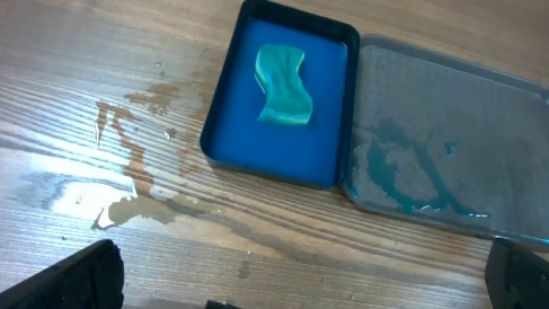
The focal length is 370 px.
<question>Relative to the TCP, is the green sponge off to the right?</question>
<answer>no</answer>
<question>How far to go forward till I'm level with the smaller deep-blue tray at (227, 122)? Roughly is fine.</question>
<answer>369 millimetres</answer>
<question>Looking down the gripper's axis, how far ahead of the tips is the green sponge? Roughly is fine.</question>
<answer>403 millimetres</answer>
